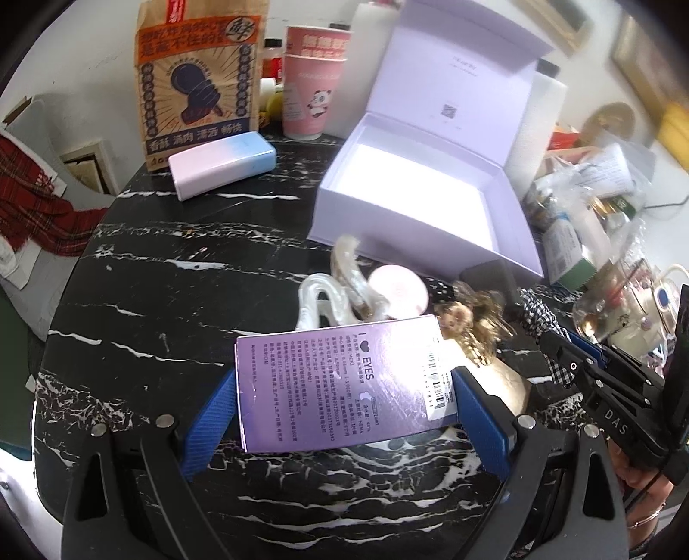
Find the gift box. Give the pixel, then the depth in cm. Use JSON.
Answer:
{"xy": [387, 254], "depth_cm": 23.2}

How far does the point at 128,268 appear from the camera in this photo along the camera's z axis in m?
0.18

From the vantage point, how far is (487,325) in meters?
0.16

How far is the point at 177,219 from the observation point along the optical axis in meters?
0.23

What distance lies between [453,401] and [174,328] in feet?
0.63

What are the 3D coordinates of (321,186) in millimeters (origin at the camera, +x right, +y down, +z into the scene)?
(-17, -81, 193)

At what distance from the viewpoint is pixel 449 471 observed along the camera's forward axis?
153 mm

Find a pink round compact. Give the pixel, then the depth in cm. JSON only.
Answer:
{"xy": [400, 286], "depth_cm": 20.4}

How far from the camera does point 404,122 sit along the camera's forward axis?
0.32 metres

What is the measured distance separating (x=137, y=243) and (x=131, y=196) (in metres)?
0.09

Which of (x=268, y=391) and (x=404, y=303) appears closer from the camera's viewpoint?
(x=268, y=391)

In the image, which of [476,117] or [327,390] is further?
[476,117]

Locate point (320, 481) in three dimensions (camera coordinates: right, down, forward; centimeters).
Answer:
(-1.5, 12.3, 13.8)

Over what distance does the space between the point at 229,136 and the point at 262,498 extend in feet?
1.24

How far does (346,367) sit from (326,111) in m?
0.36

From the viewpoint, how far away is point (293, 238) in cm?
23.8

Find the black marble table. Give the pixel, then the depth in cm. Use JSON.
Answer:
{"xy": [172, 301], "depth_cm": 18.1}

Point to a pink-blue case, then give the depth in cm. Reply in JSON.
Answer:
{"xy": [221, 163], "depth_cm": 23.5}

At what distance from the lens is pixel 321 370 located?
103mm

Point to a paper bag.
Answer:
(193, 82)

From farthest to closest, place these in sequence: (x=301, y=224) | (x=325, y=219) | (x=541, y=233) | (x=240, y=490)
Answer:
1. (x=541, y=233)
2. (x=301, y=224)
3. (x=325, y=219)
4. (x=240, y=490)

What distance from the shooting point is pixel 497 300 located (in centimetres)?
16.5
